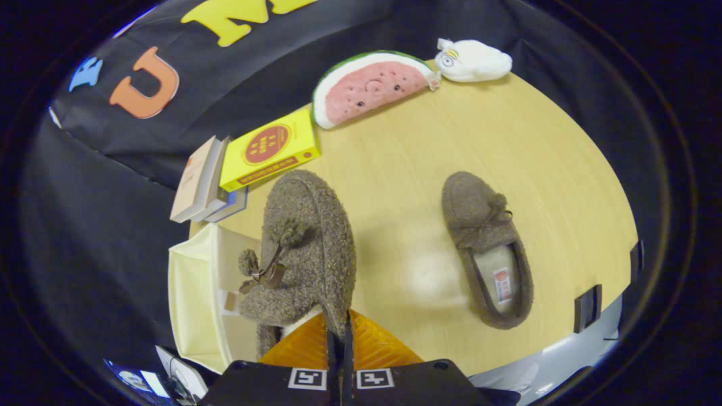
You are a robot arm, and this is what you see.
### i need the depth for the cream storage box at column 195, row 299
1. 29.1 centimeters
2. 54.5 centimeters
1

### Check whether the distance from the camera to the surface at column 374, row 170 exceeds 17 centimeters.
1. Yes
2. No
1

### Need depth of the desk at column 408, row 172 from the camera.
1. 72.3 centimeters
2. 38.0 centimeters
2

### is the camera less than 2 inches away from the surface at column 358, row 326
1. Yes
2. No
2

